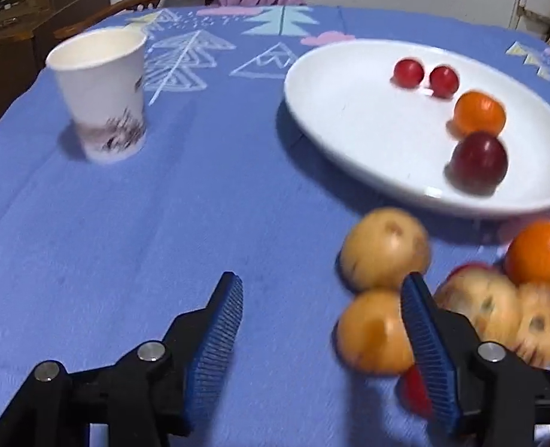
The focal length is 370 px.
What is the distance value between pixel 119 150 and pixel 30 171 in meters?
0.079

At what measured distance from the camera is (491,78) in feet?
1.037

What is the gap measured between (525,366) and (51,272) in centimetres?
21.7

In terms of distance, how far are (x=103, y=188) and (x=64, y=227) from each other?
4.0 cm

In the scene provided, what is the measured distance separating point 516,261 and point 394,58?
0.263 m

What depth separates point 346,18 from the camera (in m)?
0.475

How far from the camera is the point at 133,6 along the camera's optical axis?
0.890 metres

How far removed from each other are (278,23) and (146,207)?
36.0 cm

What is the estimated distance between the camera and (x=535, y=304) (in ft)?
0.460

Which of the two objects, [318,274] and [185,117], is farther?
[185,117]

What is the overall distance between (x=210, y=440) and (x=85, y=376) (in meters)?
0.079

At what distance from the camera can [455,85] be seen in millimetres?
295

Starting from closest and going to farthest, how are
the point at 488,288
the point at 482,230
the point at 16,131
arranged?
the point at 488,288 < the point at 482,230 < the point at 16,131

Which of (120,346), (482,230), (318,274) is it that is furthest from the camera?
(482,230)

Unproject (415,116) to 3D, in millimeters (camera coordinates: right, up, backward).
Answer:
(121, 93, -294)

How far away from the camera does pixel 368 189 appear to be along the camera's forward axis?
238 millimetres

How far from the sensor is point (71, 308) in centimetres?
16.9

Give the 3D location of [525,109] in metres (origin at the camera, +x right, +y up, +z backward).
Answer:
(0.244, 0.108, -0.287)

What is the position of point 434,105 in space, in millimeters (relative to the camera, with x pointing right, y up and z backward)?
(147, 109, -308)

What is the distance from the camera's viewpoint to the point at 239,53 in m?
0.385

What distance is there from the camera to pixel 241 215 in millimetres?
221

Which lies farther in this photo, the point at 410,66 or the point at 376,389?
the point at 410,66
